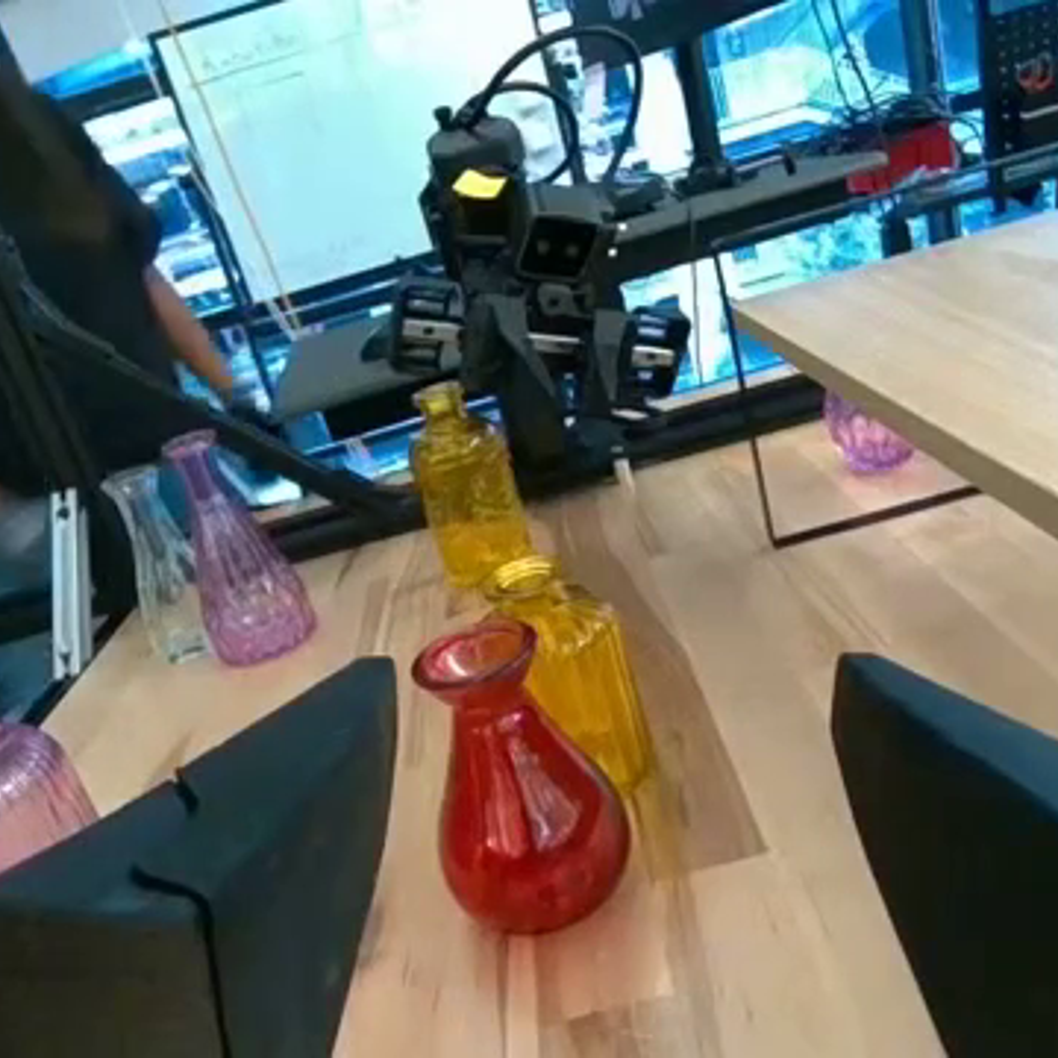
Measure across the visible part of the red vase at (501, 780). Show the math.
Physical size ≈ 10.4 cm
Edges: (433, 643), (572, 922)
Apparent size = √((572 − 433)² + (922 − 643)²) = 312 px
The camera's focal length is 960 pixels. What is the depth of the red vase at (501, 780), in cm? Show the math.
Depth = focal length × physical size / apparent size = 960 × 10.4 / 312 = 32.0 cm
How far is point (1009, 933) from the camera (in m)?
0.075
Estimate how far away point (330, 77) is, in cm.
294.2
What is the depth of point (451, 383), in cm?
60.4
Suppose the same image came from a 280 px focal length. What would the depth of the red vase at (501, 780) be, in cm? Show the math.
Depth = focal length × physical size / apparent size = 280 × 10.4 / 312 = 9.3 cm
